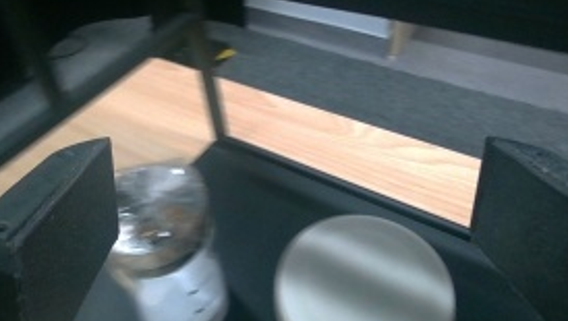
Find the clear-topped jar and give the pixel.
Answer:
(168, 255)

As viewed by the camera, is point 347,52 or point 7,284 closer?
point 7,284

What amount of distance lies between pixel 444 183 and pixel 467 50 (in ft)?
5.027

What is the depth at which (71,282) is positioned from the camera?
0.078 metres

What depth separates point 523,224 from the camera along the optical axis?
8.9cm

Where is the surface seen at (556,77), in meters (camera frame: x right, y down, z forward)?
(0.912, -0.280, 1.547)

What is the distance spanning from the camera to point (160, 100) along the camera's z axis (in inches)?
17.97

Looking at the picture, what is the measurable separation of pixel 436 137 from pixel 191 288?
1.257 m

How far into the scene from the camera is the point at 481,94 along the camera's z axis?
4.955 feet

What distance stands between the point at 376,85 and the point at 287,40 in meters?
0.466

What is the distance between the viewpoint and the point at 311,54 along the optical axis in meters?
1.737

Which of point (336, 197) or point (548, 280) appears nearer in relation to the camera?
point (548, 280)

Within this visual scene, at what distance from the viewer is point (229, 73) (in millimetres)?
1684

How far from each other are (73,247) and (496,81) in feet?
5.517

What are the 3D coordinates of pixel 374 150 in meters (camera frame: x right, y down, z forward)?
(0.072, -0.009, 0.367)

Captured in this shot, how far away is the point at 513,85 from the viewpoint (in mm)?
1530

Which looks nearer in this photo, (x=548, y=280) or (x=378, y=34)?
(x=548, y=280)

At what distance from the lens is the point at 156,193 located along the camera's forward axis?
20.6 centimetres
